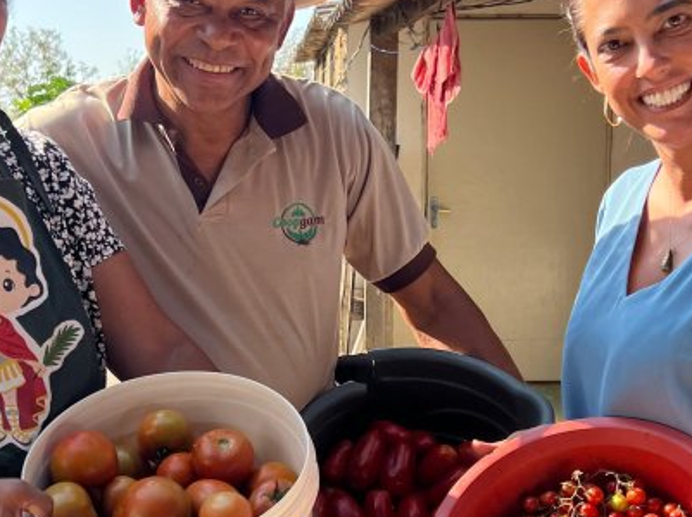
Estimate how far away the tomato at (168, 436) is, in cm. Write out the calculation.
Edge pixels: (136, 436), (193, 437)
Physical size ≈ 8.6 cm
Size in pixels = √((193 - 136)² + (437 - 436)²) = 57 px
Focal length ≈ 1100 px
Distance = focal length · physical size / size in pixels = 1100 · 8.6 / 57 = 166.0 cm
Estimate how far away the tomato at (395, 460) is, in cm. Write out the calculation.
Edge pixels: (403, 432), (393, 496)
Physical size ≈ 11.9 cm
Size in pixels = √((403 - 393)² + (496 - 432)²) = 65 px
Distance = focal length · physical size / size in pixels = 1100 · 11.9 / 65 = 201.4 cm
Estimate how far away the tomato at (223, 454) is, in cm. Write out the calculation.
Edge pixels: (191, 458), (256, 458)
Physical size ≈ 9.4 cm
Size in pixels = 256 - 191 = 65 px
Distance = focal length · physical size / size in pixels = 1100 · 9.4 / 65 = 159.1 cm
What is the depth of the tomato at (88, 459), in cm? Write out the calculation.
Edge pixels: (49, 461), (118, 462)
Physical size ≈ 9.5 cm
Size in pixels = √((118 - 49)² + (462 - 461)²) = 69 px
Distance = focal length · physical size / size in pixels = 1100 · 9.5 / 69 = 151.4 cm
